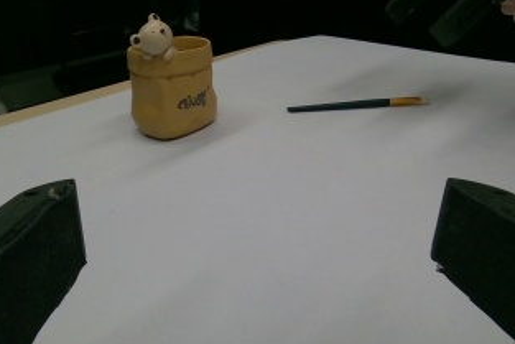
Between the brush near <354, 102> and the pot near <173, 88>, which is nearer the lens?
The pot is closer to the camera.
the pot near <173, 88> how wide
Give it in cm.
Somewhere near 7.3 centimeters.
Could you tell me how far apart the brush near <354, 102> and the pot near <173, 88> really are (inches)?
The distance is about 7.8 inches.
